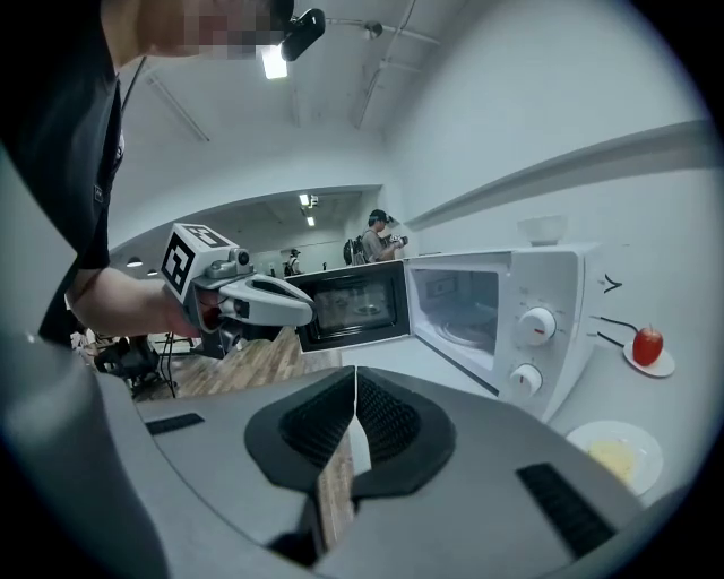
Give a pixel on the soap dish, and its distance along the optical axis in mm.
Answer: I can't see the soap dish here.
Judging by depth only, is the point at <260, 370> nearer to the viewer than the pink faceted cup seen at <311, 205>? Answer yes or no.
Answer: I can't tell, because I don't see any pink faceted cup.
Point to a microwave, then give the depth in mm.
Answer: <498, 317>, 225 mm
